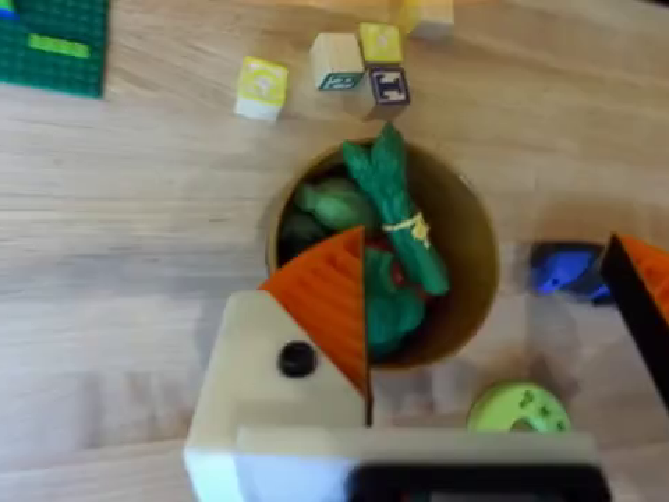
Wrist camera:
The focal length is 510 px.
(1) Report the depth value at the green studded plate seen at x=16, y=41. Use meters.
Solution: about 0.356 meters
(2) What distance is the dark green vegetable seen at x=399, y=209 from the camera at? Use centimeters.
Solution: about 31.4 centimeters
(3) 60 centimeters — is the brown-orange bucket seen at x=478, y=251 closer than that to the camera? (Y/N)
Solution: Y
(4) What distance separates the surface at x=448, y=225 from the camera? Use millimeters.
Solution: about 344 millimeters
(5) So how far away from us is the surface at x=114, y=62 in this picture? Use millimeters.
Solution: about 379 millimeters
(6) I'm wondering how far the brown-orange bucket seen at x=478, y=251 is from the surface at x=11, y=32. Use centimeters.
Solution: about 34.6 centimeters
